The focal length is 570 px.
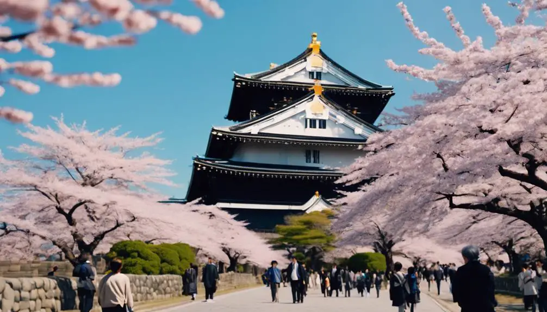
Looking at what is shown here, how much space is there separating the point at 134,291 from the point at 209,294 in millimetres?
3525

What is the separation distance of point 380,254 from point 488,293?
29845mm

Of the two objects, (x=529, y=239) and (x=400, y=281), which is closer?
(x=400, y=281)

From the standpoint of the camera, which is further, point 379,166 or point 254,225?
point 254,225

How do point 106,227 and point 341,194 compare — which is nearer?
point 106,227

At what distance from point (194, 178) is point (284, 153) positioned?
287 inches

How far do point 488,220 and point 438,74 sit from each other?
47.6 feet

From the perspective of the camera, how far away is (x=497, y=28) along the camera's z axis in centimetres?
1611

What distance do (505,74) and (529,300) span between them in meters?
6.19

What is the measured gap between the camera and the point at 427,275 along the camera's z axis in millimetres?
40594

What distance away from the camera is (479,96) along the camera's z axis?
1483 cm

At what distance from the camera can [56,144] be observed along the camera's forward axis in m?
24.8

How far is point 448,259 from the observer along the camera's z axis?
147 ft

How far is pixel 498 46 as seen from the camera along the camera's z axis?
15.3 meters

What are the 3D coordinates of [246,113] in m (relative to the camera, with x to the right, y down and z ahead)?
(-2.59, -4.05, 54.00)

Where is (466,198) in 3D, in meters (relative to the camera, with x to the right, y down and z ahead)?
(8.08, 1.80, 24.02)

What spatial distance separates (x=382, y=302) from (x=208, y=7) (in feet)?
64.8

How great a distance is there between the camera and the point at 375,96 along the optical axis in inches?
1978

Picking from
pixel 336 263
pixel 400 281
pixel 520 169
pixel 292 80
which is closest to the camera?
pixel 400 281

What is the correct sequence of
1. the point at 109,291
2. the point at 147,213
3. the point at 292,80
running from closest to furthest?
the point at 109,291 < the point at 147,213 < the point at 292,80

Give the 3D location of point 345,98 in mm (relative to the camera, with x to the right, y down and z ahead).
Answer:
(6348, -5079, 50469)

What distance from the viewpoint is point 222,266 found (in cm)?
4162

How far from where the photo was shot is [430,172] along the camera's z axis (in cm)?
1723
